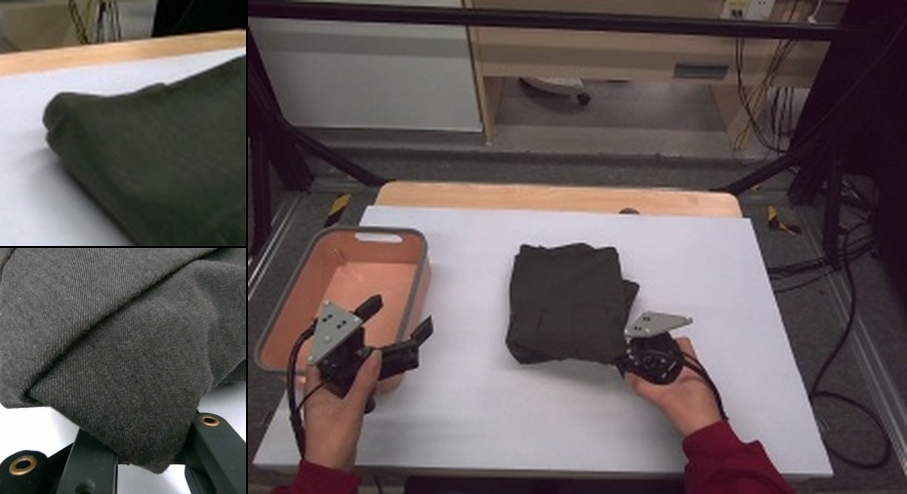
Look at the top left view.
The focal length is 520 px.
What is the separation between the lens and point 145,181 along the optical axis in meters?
0.299

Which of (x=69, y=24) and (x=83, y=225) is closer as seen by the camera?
(x=83, y=225)

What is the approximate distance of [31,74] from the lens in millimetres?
493

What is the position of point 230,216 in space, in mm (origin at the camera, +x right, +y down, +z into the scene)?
(49, 45, 268)

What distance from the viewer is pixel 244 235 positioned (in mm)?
259

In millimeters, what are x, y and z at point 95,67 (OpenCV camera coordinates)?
(-29, -56, 534)

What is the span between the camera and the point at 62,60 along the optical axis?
58.3 cm

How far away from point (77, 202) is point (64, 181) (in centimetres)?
2.3

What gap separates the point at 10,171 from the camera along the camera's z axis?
0.344 metres

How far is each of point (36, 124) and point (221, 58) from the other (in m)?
0.272

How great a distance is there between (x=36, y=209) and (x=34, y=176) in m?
0.035

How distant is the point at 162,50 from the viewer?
661mm

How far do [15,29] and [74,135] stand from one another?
195.1cm

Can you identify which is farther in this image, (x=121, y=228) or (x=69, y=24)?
(x=69, y=24)

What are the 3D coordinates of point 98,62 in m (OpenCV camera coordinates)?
(-0.029, -0.067, 0.590)

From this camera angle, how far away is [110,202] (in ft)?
0.987

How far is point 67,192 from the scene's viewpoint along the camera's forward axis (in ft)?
1.104

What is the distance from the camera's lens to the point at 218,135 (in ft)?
1.152

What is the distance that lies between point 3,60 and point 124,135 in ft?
0.893

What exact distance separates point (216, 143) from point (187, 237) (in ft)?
0.300
